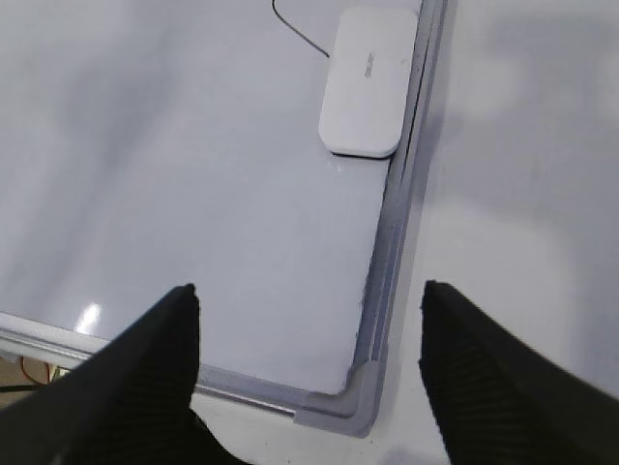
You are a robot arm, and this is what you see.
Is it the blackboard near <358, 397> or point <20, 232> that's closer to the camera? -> blackboard near <358, 397>
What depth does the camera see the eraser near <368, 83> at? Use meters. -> 0.361
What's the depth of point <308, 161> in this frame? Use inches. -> 14.8
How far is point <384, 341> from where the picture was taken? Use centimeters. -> 32.2
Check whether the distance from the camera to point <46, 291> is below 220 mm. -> no
